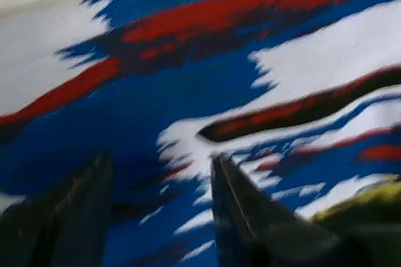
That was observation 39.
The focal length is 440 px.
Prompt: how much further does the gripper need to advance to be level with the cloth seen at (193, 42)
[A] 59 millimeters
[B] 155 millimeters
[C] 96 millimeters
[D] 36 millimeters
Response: D

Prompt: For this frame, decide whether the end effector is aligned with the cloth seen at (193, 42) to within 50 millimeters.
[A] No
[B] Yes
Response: B

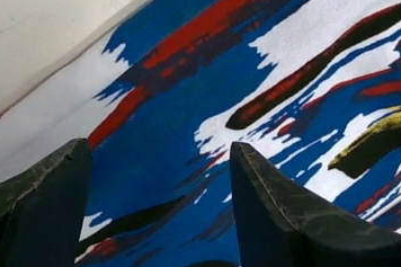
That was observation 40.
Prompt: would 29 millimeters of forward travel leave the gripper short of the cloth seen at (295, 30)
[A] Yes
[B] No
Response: A

